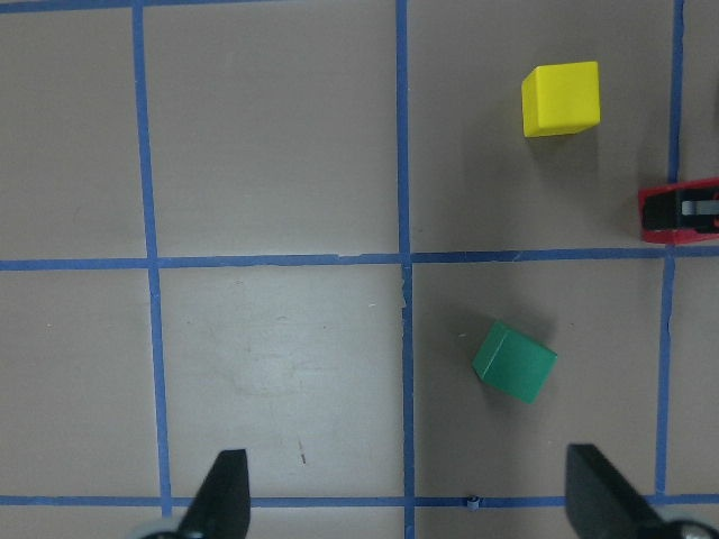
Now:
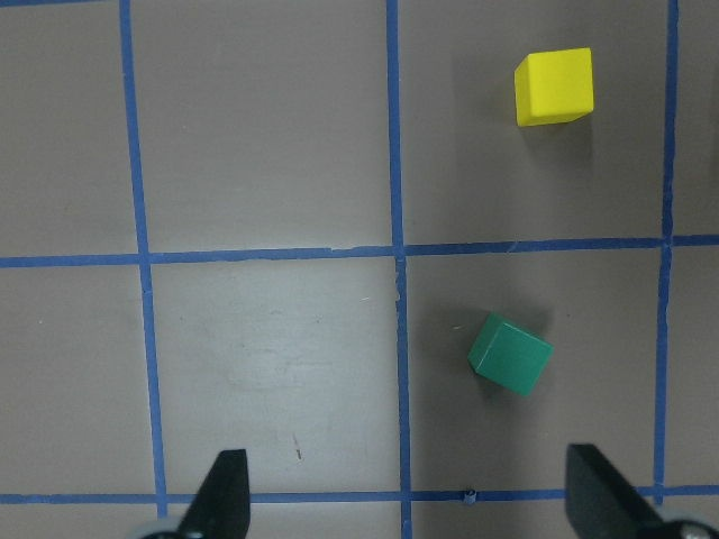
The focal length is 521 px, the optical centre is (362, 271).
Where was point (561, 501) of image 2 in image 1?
[563, 506]
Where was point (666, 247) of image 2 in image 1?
[670, 258]
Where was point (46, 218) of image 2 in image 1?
[56, 222]
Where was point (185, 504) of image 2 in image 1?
[188, 506]
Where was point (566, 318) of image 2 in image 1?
[570, 327]
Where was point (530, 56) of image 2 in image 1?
[538, 69]
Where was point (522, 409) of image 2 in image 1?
[526, 416]
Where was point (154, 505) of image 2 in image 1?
[159, 508]
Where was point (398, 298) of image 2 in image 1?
[404, 305]
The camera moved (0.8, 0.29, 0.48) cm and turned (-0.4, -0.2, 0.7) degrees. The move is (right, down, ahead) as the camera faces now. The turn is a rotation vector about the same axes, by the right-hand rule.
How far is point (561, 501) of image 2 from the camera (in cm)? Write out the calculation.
In image 1: (563, 506)
Lens distortion: small
Corrected for the turn = (563, 506) rotated by (0.4, 0.2, -0.7) degrees = (567, 499)
Disparity in x = 567 − 561 = 6 px, too small to triangulate
Estimated depth ≈ 49.9 cm
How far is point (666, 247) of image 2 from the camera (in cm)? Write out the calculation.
In image 1: (670, 258)
Lens distortion: small
Corrected for the turn = (670, 258) rotated by (0.4, 0.2, -0.7) degrees = (672, 251)
Disparity in x = 672 − 666 = 6 px, too small to triangulate
Estimated depth ≈ 47.0 cm
